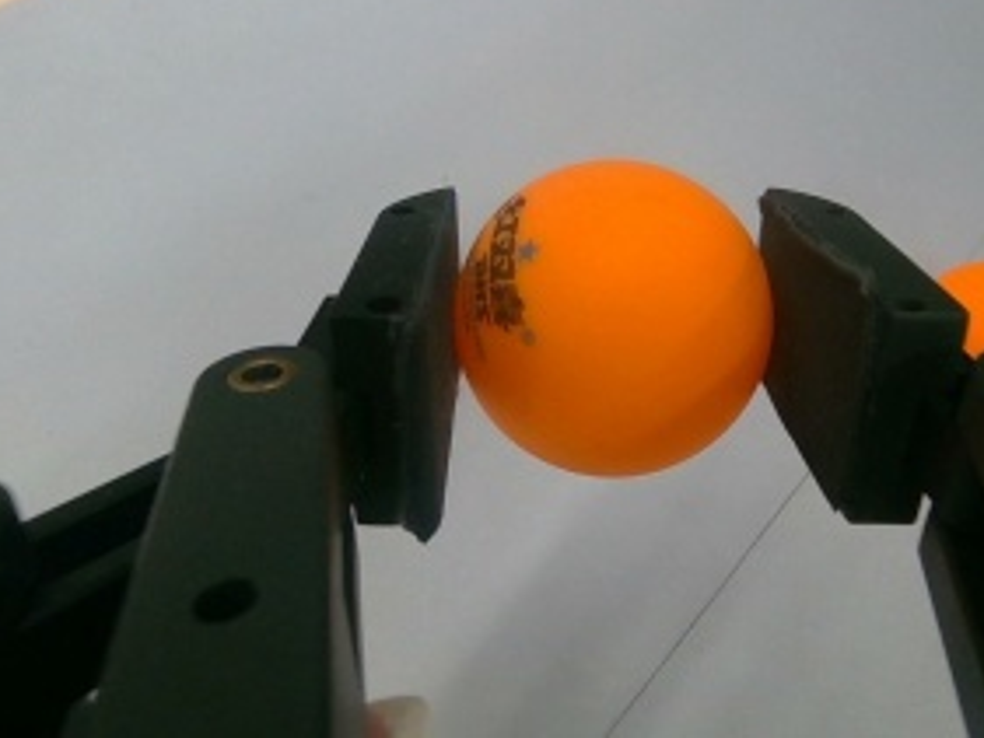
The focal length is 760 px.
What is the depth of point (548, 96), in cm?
26.2
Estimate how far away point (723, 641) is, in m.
0.177
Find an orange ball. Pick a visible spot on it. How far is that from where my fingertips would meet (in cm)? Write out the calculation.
Where the fingertips would meet: pixel (592, 285), depth ≈ 10.8 cm
Orange ball: pixel (614, 295), depth ≈ 8.9 cm
Forward = object depth − fingertip depth = 8.9 − 10.8 = -1.9 cm
Right of the fingertips ≈ 0.2 cm
Down from the fingertips ≈ 0.2 cm
Distance = √(forward² + right² + down²) = √((-1.9)² + 0.2² + 0.2²) = 1.9 cm
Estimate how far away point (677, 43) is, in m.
0.282
